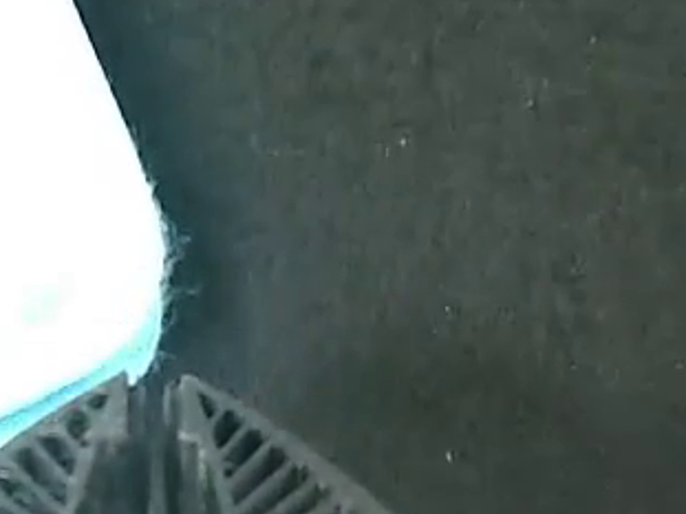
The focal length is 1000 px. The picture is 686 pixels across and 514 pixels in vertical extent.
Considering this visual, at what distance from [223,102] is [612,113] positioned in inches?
3.05

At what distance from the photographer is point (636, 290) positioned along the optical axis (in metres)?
0.196

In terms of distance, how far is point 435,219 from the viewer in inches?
7.85

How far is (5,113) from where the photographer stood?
0.182m

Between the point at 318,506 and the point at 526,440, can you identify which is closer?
the point at 318,506

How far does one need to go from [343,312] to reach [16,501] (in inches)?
3.80

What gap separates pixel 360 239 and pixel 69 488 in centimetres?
10.0

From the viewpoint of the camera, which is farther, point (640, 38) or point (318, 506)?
point (640, 38)

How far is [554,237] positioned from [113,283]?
0.279 feet

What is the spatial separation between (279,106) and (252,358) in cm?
5.3

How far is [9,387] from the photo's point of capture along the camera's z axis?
0.172 m

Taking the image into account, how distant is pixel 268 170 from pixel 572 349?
68mm

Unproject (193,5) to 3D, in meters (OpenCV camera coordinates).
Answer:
(-0.032, -0.054, 0.215)

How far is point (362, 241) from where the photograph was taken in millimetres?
198

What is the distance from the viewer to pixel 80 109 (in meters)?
0.183

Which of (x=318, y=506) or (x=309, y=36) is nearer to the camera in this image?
(x=318, y=506)

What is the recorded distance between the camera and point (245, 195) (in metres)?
0.201

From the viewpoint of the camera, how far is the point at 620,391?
190 millimetres

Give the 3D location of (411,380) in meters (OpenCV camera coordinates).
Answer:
(0.013, 0.023, 0.189)

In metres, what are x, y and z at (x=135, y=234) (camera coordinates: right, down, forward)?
(-0.037, -0.004, 0.176)

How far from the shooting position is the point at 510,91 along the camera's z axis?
209 millimetres
